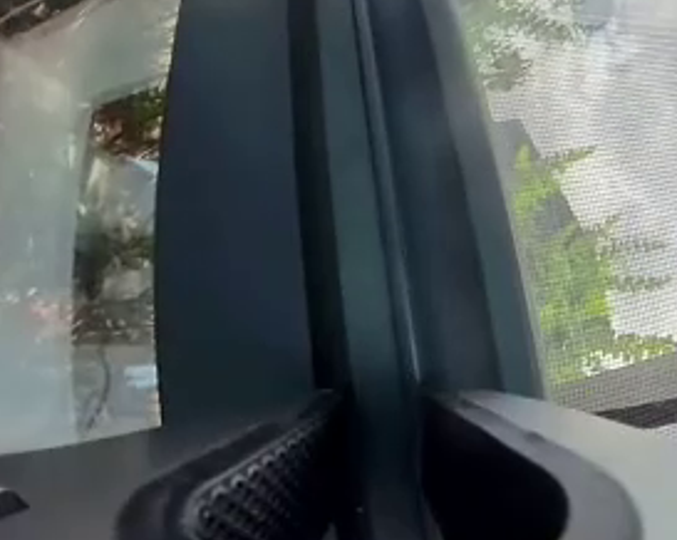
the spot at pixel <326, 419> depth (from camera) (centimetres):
9.7
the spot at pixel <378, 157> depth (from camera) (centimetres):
11.4
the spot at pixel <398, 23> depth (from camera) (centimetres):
11.5
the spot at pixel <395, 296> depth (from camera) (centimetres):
11.1
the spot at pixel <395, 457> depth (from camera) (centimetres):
10.7
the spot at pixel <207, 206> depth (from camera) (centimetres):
13.4
